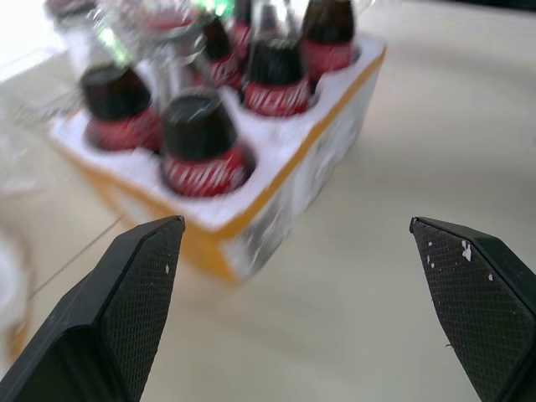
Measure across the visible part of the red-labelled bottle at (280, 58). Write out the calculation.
Physical size ≈ 4.1 cm
Opposite edges: (249, 58), (304, 58)
Apparent size = 304 - 249 = 55 px
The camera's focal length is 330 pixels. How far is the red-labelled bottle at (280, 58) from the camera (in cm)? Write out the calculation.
Depth = focal length · physical size / apparent size = 330 · 4.1 / 55 = 24.6 cm
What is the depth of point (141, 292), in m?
0.071
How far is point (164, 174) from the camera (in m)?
0.218
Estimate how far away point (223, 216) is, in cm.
20.1
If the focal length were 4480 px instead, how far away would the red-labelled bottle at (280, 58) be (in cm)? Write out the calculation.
Depth = focal length · physical size / apparent size = 4480 · 4.1 / 55 = 334.0 cm
